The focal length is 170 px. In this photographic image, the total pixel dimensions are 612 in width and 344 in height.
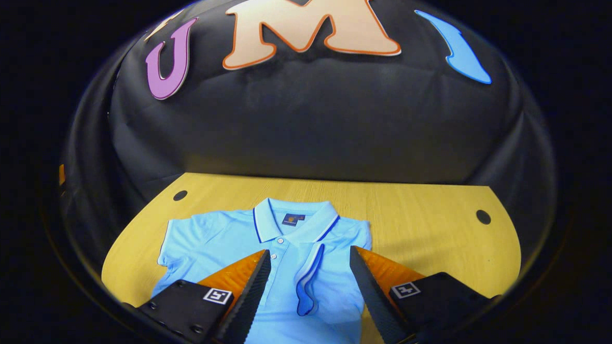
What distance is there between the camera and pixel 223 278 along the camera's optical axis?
0.079m

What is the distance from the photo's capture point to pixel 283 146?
14.78 inches

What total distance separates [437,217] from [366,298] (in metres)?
0.291

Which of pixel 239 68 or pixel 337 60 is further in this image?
pixel 239 68

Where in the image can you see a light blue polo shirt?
(219, 233)

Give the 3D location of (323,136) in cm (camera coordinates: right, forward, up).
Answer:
(3.8, 34.3, 8.5)

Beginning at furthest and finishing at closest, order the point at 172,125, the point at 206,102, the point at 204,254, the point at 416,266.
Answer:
the point at 172,125 → the point at 206,102 → the point at 204,254 → the point at 416,266

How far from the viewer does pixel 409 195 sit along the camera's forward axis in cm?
32.5

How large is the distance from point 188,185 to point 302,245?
444mm

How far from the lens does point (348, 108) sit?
11.64 inches

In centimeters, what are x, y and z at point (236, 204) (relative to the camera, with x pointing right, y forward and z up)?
(-16.5, 36.2, -8.5)

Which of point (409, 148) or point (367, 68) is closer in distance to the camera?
point (367, 68)

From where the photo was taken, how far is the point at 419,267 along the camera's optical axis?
0.173 m

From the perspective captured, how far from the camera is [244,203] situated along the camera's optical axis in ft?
1.192

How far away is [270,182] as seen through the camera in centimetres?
43.2

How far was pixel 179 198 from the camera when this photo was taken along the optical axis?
1.282 ft

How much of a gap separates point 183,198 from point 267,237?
32.1 cm

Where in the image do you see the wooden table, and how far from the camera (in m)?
[422, 208], 0.284 m

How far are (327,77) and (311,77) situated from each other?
2.8cm
